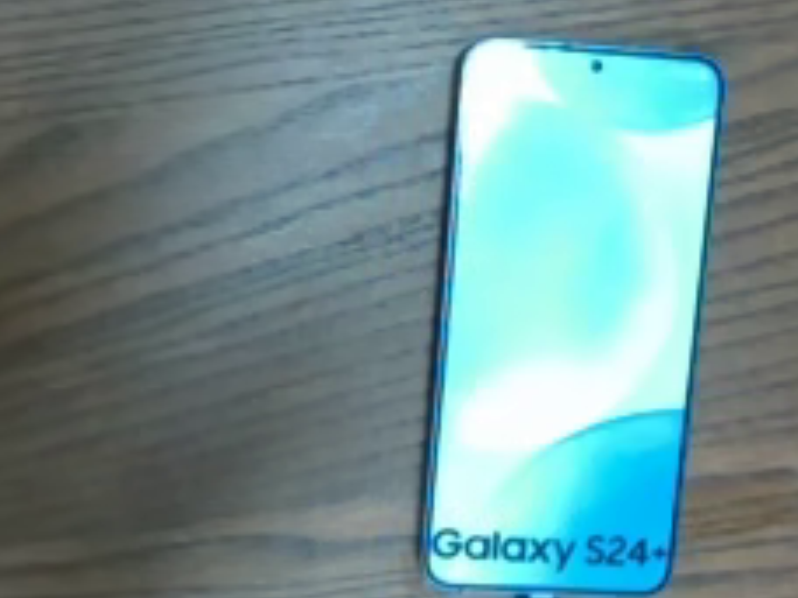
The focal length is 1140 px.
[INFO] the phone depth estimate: 0.319 meters
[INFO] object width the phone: 0.073 meters
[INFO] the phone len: 0.158 meters
